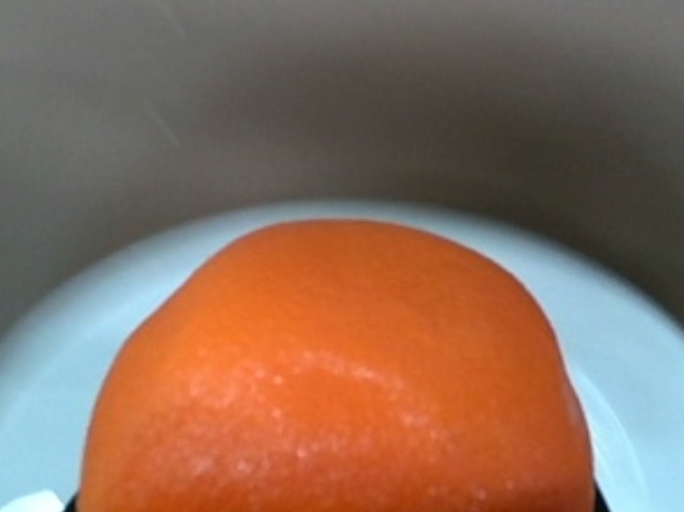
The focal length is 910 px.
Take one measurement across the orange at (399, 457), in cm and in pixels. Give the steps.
Physical size ≈ 6.7 cm
Opposite edges: (84, 457), (592, 457)
Size in the image = 592 − 84 = 508 px
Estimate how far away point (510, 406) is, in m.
0.11
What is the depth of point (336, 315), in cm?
11.4
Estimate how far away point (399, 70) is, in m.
0.23
